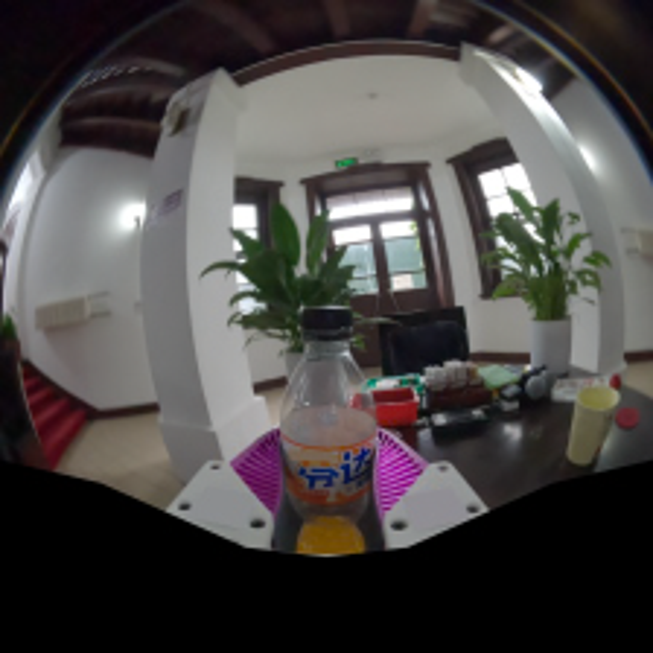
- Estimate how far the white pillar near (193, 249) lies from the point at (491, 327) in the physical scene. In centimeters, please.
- About 359 cm.
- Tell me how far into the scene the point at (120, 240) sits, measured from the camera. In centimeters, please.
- About 236 cm.
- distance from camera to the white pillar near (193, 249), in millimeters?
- About 1186 mm.
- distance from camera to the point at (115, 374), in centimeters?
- About 236 cm.
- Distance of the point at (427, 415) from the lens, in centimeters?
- About 50 cm.
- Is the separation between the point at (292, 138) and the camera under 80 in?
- No.
